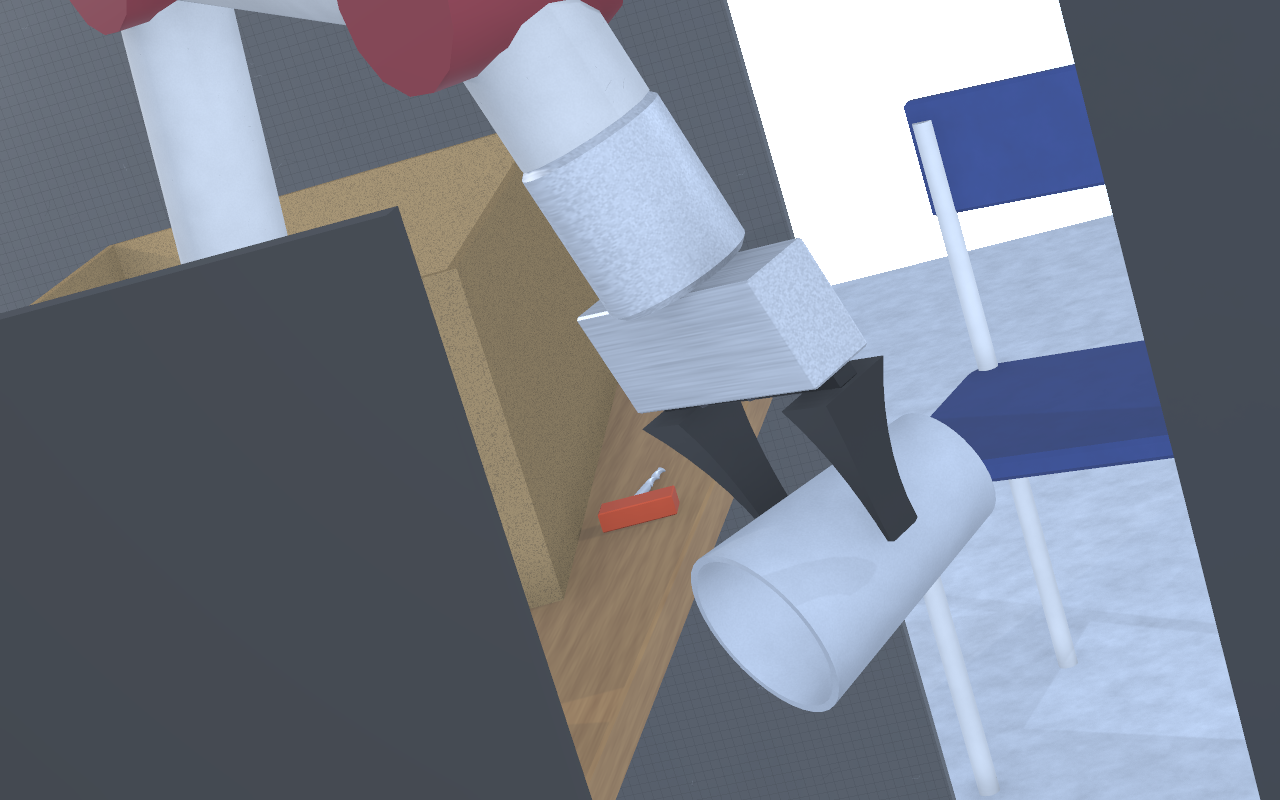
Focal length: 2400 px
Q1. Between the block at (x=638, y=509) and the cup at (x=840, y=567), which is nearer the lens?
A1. cup

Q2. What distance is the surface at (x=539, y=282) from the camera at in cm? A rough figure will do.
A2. 174

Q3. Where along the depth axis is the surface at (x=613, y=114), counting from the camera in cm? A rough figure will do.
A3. 85

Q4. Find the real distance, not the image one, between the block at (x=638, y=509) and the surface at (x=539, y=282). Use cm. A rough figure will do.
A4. 22

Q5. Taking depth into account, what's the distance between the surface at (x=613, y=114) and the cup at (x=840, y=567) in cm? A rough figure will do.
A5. 18

